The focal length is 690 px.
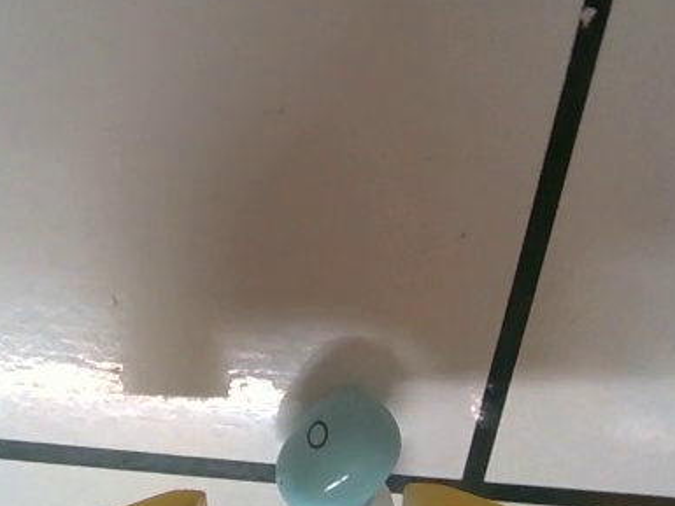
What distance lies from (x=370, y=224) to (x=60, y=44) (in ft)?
0.16

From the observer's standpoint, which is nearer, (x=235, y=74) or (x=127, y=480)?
(x=235, y=74)

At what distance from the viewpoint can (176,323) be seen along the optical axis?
10.5cm

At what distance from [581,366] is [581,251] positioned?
0.02 meters

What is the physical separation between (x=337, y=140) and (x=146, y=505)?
0.178ft

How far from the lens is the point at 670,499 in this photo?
0.12 metres

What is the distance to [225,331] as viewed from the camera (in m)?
0.11

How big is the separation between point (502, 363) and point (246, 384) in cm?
4.1

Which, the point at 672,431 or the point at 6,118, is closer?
the point at 6,118

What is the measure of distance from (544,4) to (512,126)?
1.6 cm

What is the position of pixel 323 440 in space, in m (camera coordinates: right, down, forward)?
(-0.002, 0.029, 0.106)

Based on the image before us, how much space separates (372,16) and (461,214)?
3.1cm

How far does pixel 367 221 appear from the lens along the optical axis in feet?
0.34

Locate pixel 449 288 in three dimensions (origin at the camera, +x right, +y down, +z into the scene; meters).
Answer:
(0.017, 0.005, 0.107)

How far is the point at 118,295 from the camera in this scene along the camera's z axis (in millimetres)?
103

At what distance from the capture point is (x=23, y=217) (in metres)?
0.10

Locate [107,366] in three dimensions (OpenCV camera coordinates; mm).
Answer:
(-36, 18, 106)

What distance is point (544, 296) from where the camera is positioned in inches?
4.29

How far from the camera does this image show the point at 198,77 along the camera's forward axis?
0.09m

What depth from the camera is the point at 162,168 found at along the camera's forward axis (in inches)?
3.81
